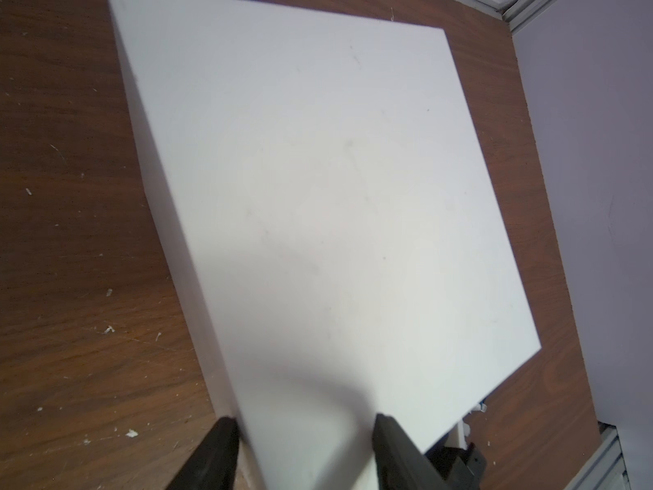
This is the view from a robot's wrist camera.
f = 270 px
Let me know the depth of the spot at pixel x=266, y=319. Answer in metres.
0.080 metres.

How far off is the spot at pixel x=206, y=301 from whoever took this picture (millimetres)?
74 millimetres.

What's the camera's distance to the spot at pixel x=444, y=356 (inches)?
4.4 inches.

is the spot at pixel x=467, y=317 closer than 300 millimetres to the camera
Yes.

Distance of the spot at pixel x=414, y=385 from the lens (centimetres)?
10.2 centimetres.

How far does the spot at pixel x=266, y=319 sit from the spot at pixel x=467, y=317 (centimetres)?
9.0 centimetres.

